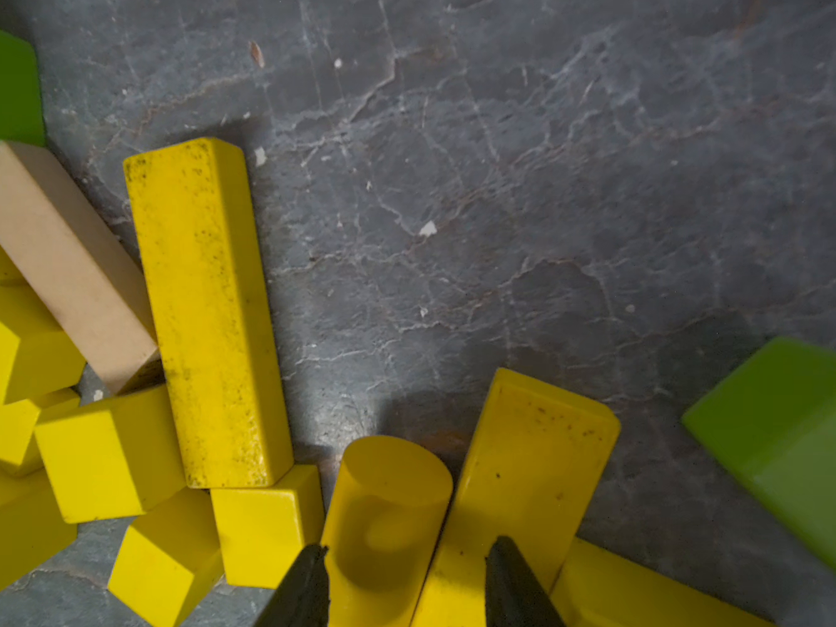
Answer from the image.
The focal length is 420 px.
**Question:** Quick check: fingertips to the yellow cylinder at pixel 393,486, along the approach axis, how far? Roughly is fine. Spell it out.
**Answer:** One centimetre

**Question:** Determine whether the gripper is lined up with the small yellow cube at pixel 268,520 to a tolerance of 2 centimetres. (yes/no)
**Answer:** No

